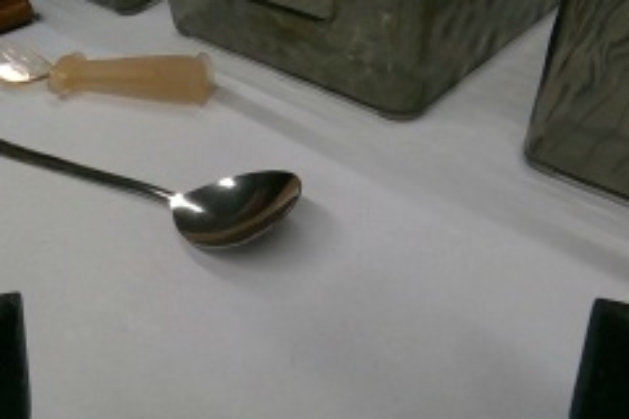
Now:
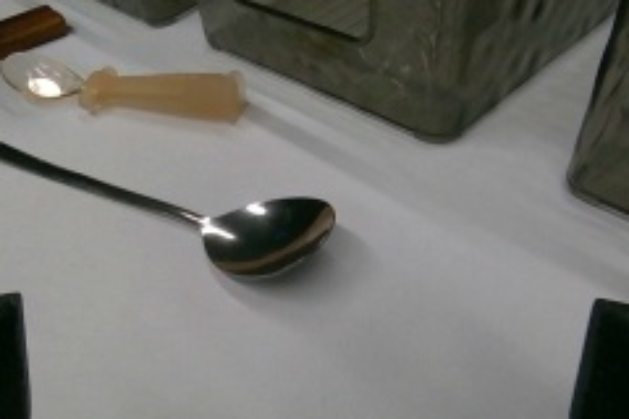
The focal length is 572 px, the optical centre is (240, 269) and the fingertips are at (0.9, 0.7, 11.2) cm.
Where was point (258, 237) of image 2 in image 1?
[226, 210]
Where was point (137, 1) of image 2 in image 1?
out of view
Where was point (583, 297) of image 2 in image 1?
[540, 260]
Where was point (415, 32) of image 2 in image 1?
[377, 14]
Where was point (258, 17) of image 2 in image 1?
[225, 2]
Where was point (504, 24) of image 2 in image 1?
[462, 7]
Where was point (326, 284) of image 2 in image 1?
[294, 251]
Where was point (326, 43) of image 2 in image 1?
[292, 26]
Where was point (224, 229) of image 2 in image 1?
[193, 203]
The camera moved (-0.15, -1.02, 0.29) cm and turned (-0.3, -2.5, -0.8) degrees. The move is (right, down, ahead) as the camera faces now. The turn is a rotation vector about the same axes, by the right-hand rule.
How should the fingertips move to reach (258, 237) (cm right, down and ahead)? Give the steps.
Match in image 1: (226, 210)
Lens distortion: small
With the camera's turn undone = (226, 210) rotated by (0.3, 2.5, 0.8) degrees = (252, 207)
Shift in y = 207 − 237 = -30 px
Pixels from centre = 207 − 269 = -62 px
Depth = (focal length × move down − pixels from centre × move ahead) ÷ shift = (572 × (-1.02) − (-62) × 0.29) ÷ (-30) = (-583.44 − (-17.98)) ÷ (-30) = -565.46 ÷ (-30) = 18.8 cm
Right of the camera = (x − centre x) × depth ÷ focal length = (258 − 240) × 18.8 ÷ 572 = 0.6 cm
Down from the camera = (y − centre y) × depth ÷ focal length = (237 − 269) × 18.8 ÷ 572 = -1.1 cm
Offset = (right, down, depth) − fingertips = (0.6, -1.1, 18.8) − (0.9, 0.7, 11.2) = (-0.3, -1.8, 7.6) cm
Between the fingers? no
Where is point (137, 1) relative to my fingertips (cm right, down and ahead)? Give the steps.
Match in image 1: out of view, so can't triangulate
Estimated depth ≈ 31.4 cm
Right of the camera ≈ -5.7 cm
Down from the camera ≈ -14.9 cm
Offset = (right, down, depth) − fingertips = (-5.7, -14.9, 31.4) − (0.9, 0.7, 11.2) = (-6.6, -15.6, 20.2) cm
Between the fingers? no
